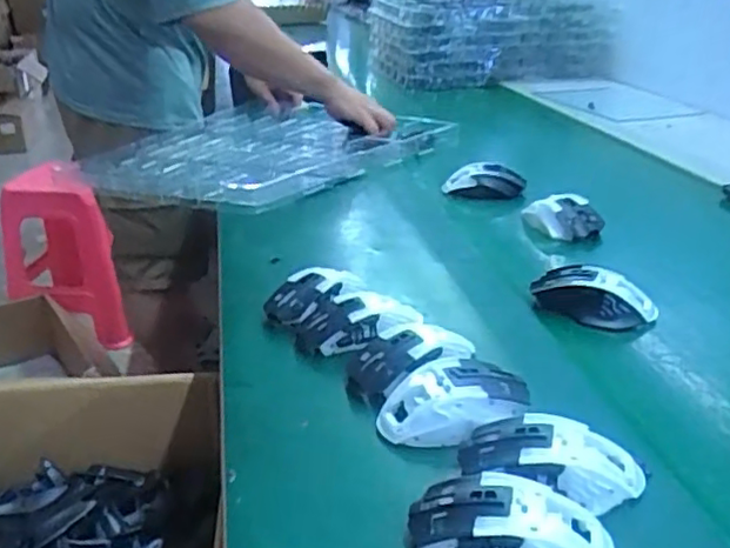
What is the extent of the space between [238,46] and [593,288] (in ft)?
2.515

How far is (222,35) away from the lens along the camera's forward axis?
1176mm

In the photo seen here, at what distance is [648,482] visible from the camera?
0.484 metres

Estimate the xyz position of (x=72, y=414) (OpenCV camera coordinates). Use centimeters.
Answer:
(-32.3, 15.5, 78.0)

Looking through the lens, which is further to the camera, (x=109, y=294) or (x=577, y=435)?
(x=109, y=294)

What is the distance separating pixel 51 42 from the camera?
1447mm

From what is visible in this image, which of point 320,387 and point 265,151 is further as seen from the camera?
point 265,151

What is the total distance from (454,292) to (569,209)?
8.56 inches

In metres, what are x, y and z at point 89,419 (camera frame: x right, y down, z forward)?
(-0.305, 0.161, 0.784)

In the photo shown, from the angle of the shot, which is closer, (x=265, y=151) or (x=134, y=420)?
(x=134, y=420)

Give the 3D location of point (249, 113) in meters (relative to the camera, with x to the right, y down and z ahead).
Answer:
(-0.243, -0.338, 1.501)

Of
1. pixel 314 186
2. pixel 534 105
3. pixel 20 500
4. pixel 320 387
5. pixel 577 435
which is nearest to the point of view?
pixel 577 435

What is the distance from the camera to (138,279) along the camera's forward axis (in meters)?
1.509

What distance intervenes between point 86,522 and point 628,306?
0.561 m

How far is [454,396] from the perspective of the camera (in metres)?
0.528

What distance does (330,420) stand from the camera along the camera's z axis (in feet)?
1.867

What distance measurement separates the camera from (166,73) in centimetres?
148.2

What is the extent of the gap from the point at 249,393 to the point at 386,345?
0.403ft

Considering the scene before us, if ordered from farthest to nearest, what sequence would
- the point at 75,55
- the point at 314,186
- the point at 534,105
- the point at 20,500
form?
the point at 534,105 > the point at 75,55 > the point at 314,186 > the point at 20,500

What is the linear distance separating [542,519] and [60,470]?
0.584m

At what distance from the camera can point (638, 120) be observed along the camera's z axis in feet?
4.465

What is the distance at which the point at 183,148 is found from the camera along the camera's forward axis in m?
1.301

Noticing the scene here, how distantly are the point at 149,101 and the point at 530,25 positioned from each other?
0.933 meters
